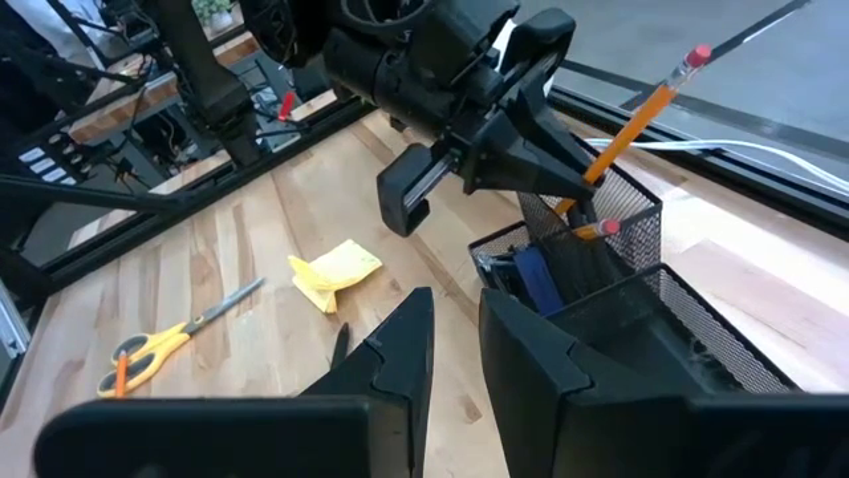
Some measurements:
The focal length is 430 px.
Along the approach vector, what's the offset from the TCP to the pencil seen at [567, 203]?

The remaining forward travel before the fingers are even with the pencil seen at [567, 203] is 162 millimetres.

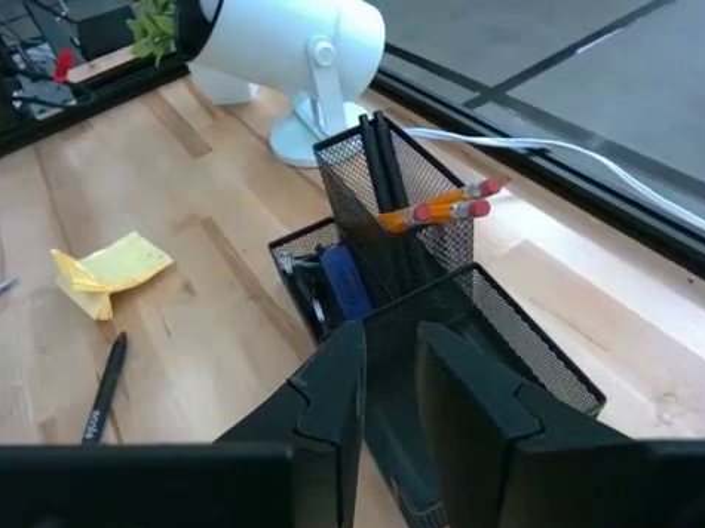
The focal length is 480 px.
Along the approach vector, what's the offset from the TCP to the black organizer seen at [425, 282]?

The remaining forward travel before the fingers are even with the black organizer seen at [425, 282] is 161 millimetres.

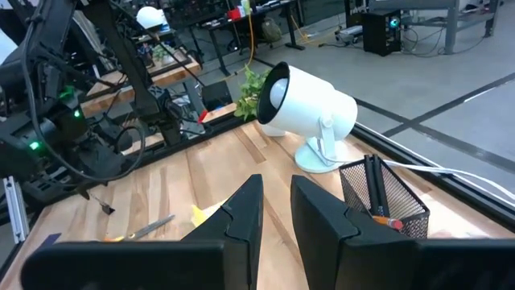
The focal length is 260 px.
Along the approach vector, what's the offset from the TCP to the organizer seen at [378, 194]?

The remaining forward travel before the fingers are even with the organizer seen at [378, 194] is 180 millimetres.

